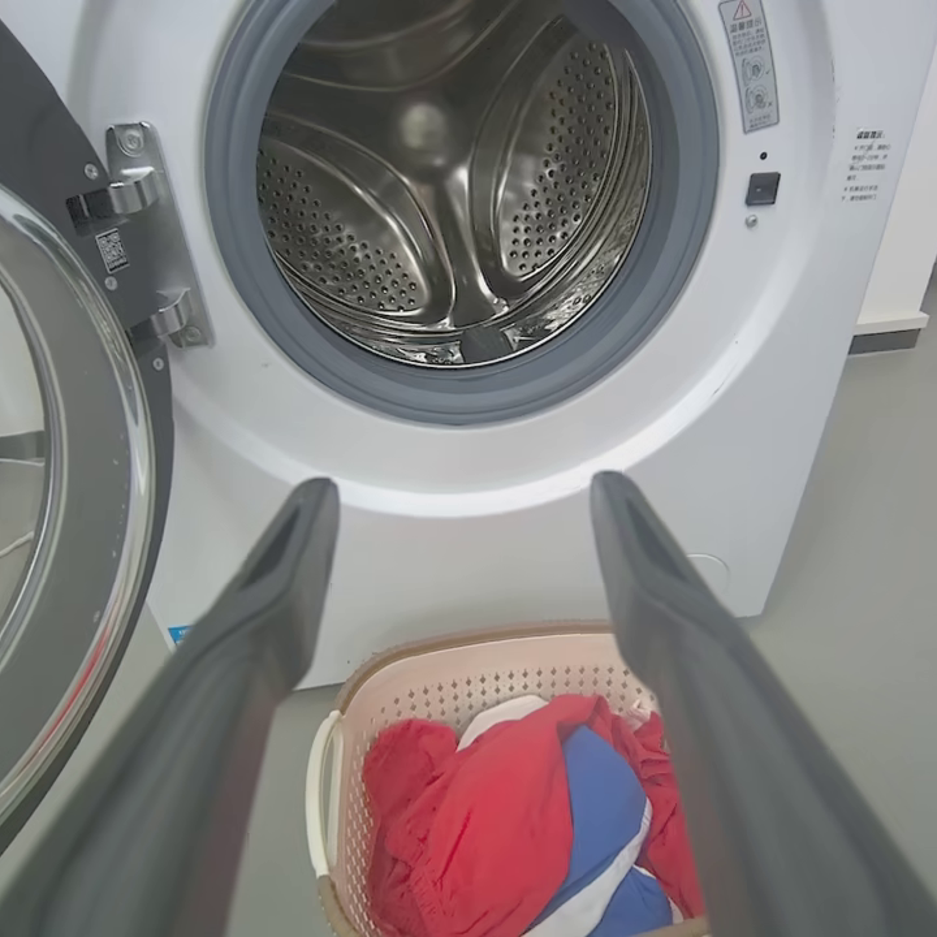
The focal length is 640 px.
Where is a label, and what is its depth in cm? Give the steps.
Location: (869, 147)
Edge pixels: (859, 201), (875, 129)
Apparent span = sqrt((875 - 859)^2 + (201 - 129)^2) = 74 px
Real span ≈ 4.7 cm
Distance from the camera = focal length * real span / apparent span = 640 * 4.7 / 74 = 40.6 cm
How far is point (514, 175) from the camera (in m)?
0.81
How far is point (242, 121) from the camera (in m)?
0.38
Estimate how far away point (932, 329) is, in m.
1.34
